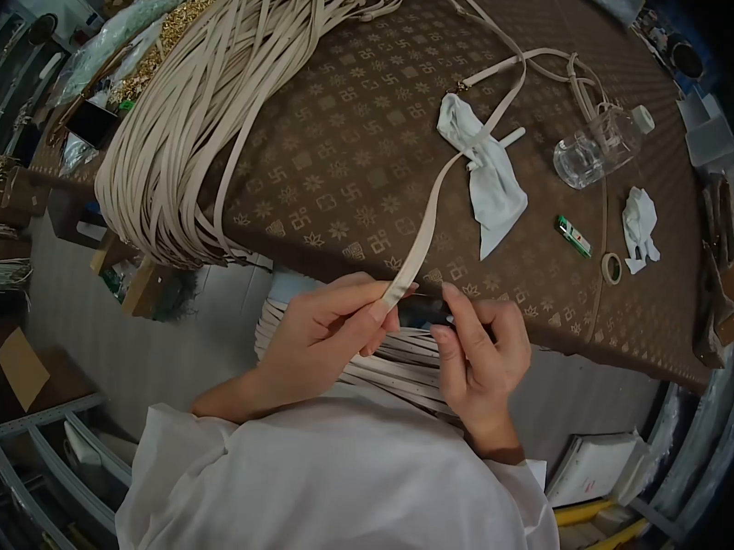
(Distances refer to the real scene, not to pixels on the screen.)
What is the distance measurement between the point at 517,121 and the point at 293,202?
0.34 m

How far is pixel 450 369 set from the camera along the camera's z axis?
18.8 cm

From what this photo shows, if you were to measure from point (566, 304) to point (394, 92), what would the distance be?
1.218ft

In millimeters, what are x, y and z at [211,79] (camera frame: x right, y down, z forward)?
(-196, -259, 260)

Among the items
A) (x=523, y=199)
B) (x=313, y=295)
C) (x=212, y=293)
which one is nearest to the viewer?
(x=313, y=295)

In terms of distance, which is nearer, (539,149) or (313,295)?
(313,295)

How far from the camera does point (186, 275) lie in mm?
995

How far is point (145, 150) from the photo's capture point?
258mm

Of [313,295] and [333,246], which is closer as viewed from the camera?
[313,295]

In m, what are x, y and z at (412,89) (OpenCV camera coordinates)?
(0.068, -0.255, 0.325)

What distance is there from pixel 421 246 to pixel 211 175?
0.966 ft

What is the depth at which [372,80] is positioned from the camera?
32.4 centimetres

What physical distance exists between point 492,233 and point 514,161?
4.68 inches

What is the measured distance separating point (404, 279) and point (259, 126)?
29.3cm

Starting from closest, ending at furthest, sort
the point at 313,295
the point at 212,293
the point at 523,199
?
the point at 313,295 < the point at 523,199 < the point at 212,293

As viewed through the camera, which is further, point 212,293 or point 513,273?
point 212,293

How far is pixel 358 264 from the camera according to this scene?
315 mm

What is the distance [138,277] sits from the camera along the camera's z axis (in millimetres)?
822

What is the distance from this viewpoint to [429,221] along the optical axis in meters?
0.20

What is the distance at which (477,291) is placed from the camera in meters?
0.31

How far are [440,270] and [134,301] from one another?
3.904 feet

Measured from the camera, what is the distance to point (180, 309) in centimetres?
103.4

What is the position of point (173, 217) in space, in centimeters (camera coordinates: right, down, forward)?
(-25.4, -7.8, 30.3)
